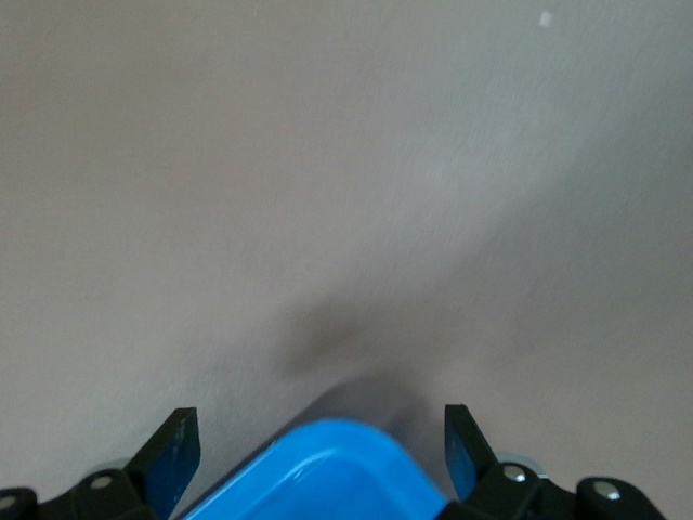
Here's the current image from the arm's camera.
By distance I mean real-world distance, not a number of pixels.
**How far is it from point x=180, y=249 over to point x=299, y=92?**
97 mm

**How far is it from point x=520, y=452 over to point x=548, y=355?**
47 mm

**How far is it from point x=476, y=212 over to point x=618, y=131?**
77 mm

**What depth would a depth sensor at the camera report for point x=618, y=131?**
196 mm

**Report the depth value at point x=299, y=92.**
206 mm

**What's the depth of point x=180, y=249 in this frame?**
207 mm

